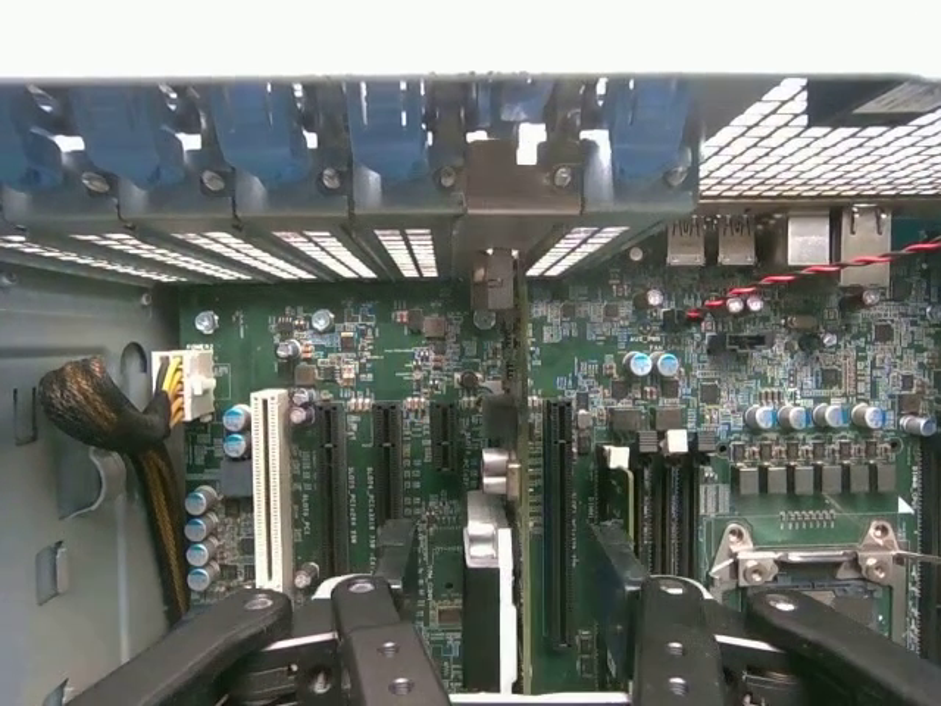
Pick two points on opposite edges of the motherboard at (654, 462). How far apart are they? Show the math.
Actual size ≈ 27.3 cm
Opposite edges: (189, 485), (919, 450)
Size in the image = √((919 - 189)² + (485 - 450)²) = 731 px
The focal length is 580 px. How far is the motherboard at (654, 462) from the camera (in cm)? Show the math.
Distance from the camera = focal length · actual size / size in the image = 580 · 27.3 / 731 = 21.7 cm
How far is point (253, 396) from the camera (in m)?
0.20
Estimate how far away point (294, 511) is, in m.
0.21
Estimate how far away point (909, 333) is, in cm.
21.6
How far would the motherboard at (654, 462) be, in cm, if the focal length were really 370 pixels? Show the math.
Distance from the camera = focal length · actual size / size in the image = 370 · 27.3 / 731 = 13.8 cm
